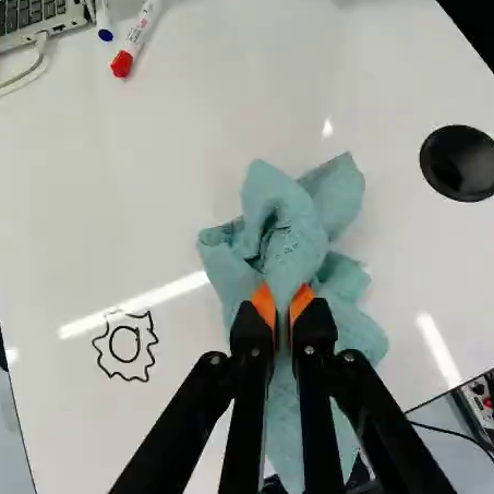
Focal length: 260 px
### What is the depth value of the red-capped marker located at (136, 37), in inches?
In this image, the depth of the red-capped marker located at (136, 37) is roughly 12.2 inches.

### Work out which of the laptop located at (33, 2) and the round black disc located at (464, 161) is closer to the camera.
The nearer to the camera, of the laptop located at (33, 2) and the round black disc located at (464, 161), is the round black disc.

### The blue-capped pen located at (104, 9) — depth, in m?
The blue-capped pen located at (104, 9) lies at roughly 0.323 metres from the camera.

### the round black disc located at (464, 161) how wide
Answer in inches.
Measured across, the round black disc located at (464, 161) comes to 3.6 inches.

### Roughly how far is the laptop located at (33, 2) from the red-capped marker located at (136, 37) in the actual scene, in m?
The estimated distance from the red-capped marker located at (136, 37) to the laptop located at (33, 2) is 0.180 metres.

